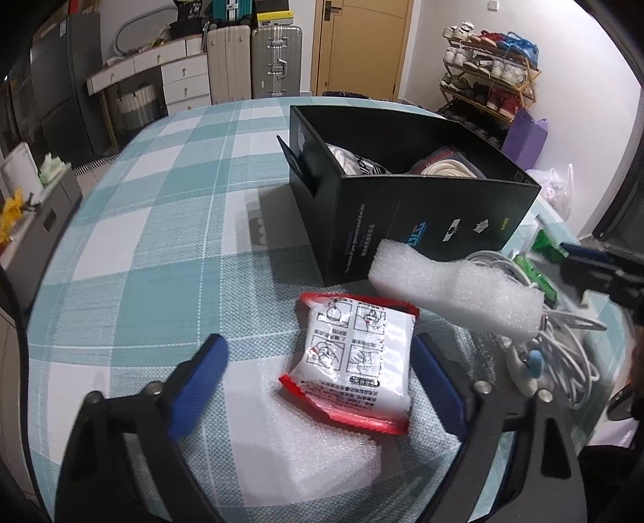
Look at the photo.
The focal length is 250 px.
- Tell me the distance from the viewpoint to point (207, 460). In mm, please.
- 80 millimeters
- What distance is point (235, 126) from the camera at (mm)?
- 315 millimeters
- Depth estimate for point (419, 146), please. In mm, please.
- 211 millimeters
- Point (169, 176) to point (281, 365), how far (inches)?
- 9.2 inches
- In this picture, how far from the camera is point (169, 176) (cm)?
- 22.2 centimeters
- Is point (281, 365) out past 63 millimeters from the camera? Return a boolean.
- True
